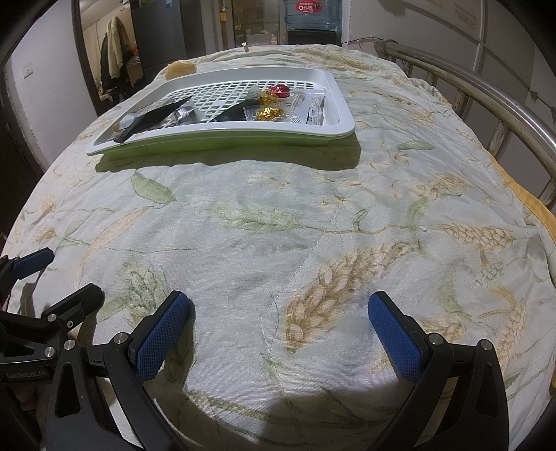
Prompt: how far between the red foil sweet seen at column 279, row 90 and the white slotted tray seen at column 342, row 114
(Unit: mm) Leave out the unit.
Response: 94

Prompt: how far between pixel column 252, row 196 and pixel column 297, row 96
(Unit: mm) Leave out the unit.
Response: 162

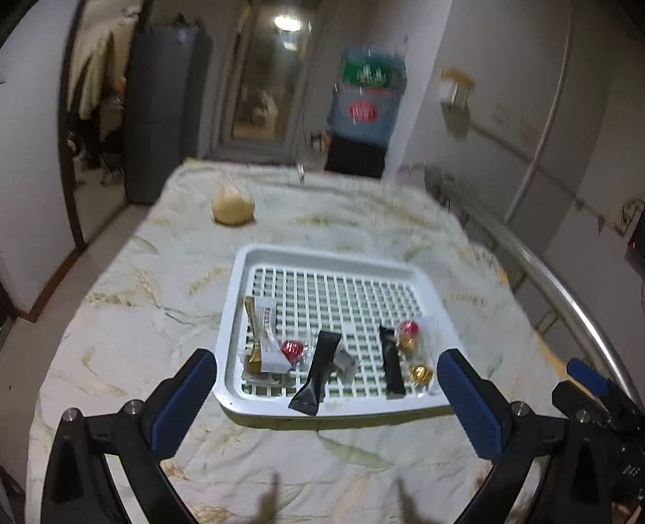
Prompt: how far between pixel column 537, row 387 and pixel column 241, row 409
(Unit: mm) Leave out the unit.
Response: 475

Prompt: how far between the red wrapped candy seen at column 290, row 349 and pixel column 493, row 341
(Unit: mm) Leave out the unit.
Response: 359

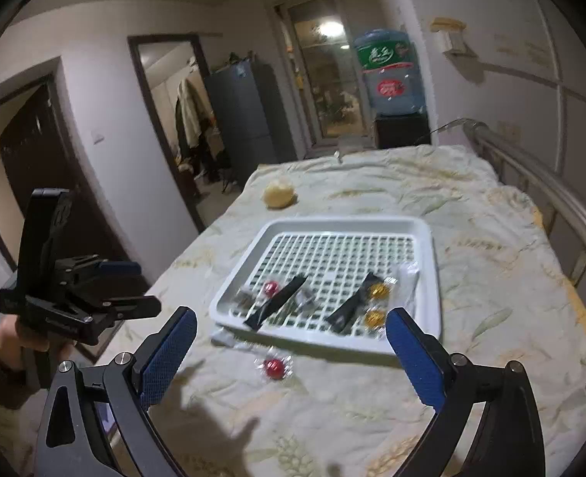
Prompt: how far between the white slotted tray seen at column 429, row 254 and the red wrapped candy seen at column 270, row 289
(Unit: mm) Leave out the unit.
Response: 245

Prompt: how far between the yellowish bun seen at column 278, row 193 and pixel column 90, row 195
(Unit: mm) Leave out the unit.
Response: 1493

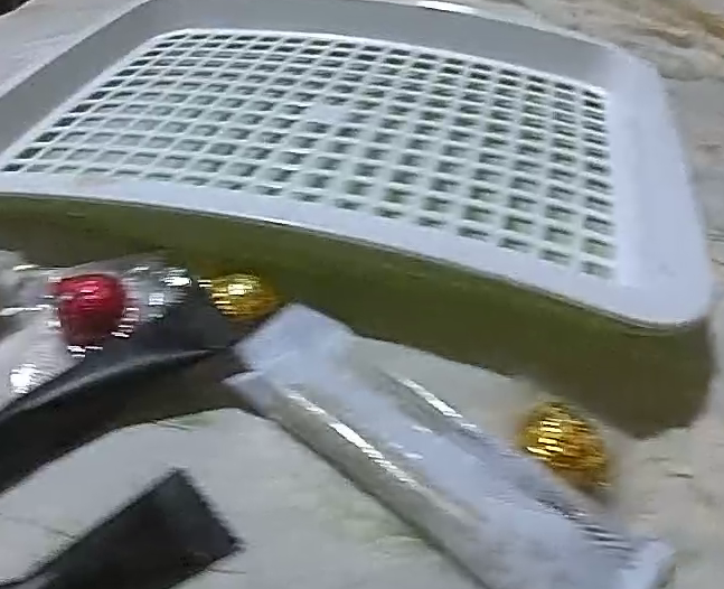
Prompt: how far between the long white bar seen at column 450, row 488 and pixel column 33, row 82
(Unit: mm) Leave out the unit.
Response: 288

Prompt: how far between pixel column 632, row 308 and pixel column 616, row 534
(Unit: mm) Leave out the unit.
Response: 63

